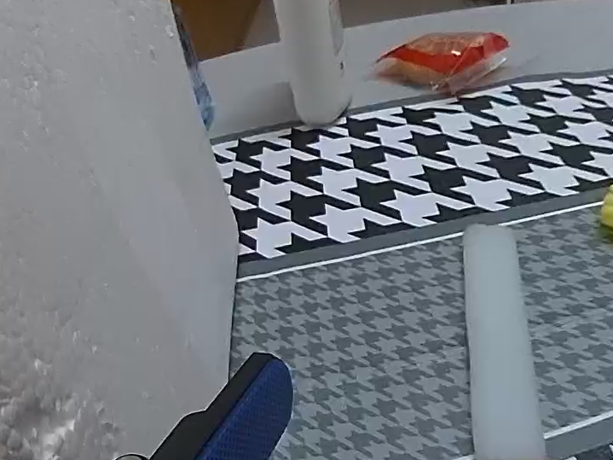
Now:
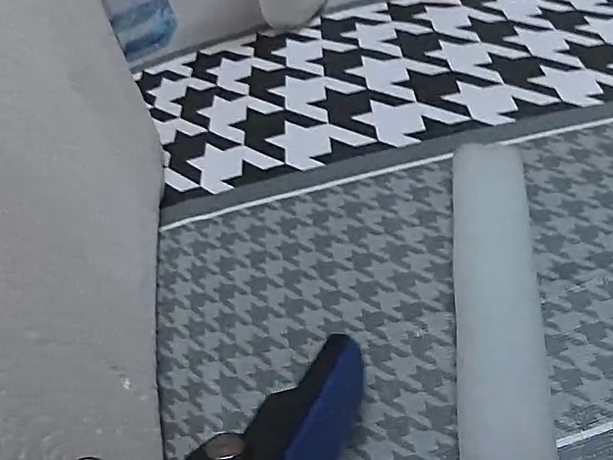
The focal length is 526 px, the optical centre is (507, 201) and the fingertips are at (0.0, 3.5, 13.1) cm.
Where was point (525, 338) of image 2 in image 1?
[518, 363]
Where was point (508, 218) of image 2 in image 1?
[505, 279]
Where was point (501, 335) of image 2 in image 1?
[502, 359]
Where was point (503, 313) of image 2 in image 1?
[502, 345]
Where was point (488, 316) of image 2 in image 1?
[492, 346]
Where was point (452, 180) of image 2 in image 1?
[462, 252]
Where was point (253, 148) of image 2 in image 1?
[299, 223]
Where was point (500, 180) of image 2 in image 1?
[499, 251]
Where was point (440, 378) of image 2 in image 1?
[457, 392]
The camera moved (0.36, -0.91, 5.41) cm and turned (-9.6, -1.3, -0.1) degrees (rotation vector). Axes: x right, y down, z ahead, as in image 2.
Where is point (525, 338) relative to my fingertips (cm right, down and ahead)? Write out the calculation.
In image 1: (518, 363)
Lens distortion: small
Without the rotation = (518, 363) rotated by (9.6, 1.3, 0.1) degrees = (529, 271)
Shift in y = 271 - 338 = -67 px
Pixels from centre = 271 - 201 = 70 px
Depth = (focal length · move down - pixels from centre · move ahead) / shift = (526 · (-0.91) - 70 · 5.41) / (-67) = (-478.66 - 378.7) / (-67) = -857.36 / (-67) = 12.8 cm
Right of the camera = (x - centre x) · depth / focal length = (525 - 507) · 12.8 / 526 = 0.4 cm
Down from the camera = (y - centre y) · depth / focal length = (338 - 201) · 12.8 / 526 = 3.3 cm
Offset = (right, down, depth) - fingertips = (0.4, 3.3, 12.8) - (0.0, 3.5, 13.1) = (0.4, -0.2, -0.3) cm
Between the fingers? yes
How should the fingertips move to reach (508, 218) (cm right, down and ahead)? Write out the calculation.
In image 1: (505, 279)
Lens distortion: small
Without the rotation = (505, 279) rotated by (9.6, 1.3, 0.1) degrees = (517, 190)
Shift in y = 190 - 218 = -28 px
Pixels from centre = 190 - 201 = -11 px
Depth = (focal length · move down - pixels from centre · move ahead) / shift = (526 · (-0.91) - (-11) · 5.41) / (-28) = (-478.66 - (-59.51)) / (-28) = -419.15 / (-28) = 15.0 cm
Right of the camera = (x - centre x) · depth / focal length = (508 - 507) · 15.0 / 526 = 0.0 cm
Down from the camera = (y - centre y) · depth / focal length = (218 - 201) · 15.0 / 526 = 0.5 cm
Offset = (right, down, depth) - fingertips = (0.0, 0.5, 15.0) - (0.0, 3.5, 13.1) = (0.0, -3.0, 1.9) cm
Between the fingers? no
